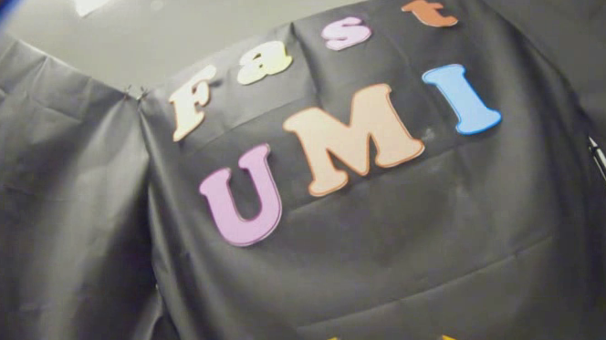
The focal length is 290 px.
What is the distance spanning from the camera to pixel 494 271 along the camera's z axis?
554 mm

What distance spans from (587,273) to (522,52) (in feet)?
3.00

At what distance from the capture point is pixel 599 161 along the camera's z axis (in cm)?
57.3

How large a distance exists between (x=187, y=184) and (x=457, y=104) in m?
1.00

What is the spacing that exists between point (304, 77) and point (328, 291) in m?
0.85

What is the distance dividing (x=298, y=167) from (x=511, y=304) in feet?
2.44

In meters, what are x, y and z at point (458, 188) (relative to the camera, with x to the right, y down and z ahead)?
(0.403, 0.049, 0.691)

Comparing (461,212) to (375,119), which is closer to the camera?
(461,212)

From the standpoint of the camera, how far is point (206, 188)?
40.42 inches

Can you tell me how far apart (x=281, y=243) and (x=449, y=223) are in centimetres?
46.7

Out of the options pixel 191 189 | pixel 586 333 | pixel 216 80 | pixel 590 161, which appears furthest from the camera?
pixel 216 80

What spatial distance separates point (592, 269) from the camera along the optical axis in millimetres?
457

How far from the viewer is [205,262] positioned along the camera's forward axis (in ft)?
2.91

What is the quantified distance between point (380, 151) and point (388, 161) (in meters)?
0.04

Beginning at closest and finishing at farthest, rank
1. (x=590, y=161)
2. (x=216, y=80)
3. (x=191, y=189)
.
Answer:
(x=590, y=161) → (x=191, y=189) → (x=216, y=80)

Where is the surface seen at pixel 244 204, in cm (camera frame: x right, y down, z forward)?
(-19.4, 12.0, 93.4)

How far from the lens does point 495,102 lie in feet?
2.43

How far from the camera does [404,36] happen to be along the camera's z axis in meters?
1.00

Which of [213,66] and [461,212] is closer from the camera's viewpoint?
[461,212]

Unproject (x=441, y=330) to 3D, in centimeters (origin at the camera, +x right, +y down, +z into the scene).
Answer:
(30.6, 43.9, 54.1)

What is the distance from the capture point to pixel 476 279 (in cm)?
56.4

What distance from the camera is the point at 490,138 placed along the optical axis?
709mm
